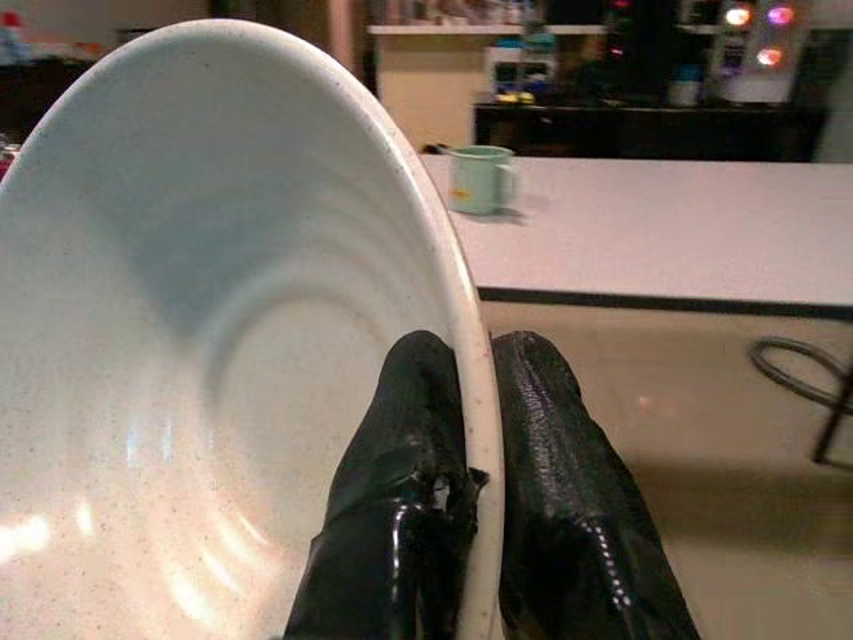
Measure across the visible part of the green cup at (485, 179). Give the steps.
True span ≈ 9.3 cm
Endpoints: (450, 180), (514, 179)
Span in pixels = √((514 − 450)² + (180 − 179)²) = 64 px
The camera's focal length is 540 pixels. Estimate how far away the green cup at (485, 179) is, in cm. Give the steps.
Distance from the camera = focal length × true span / span in pixels = 540 × 9.3 / 64 = 78.5 cm
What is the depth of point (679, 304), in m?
0.556
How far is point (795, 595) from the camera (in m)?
0.921
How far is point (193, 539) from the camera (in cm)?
13.9
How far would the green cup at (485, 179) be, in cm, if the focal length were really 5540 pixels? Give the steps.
Distance from the camera = focal length × true span / span in pixels = 5540 × 9.3 / 64 = 805.0 cm
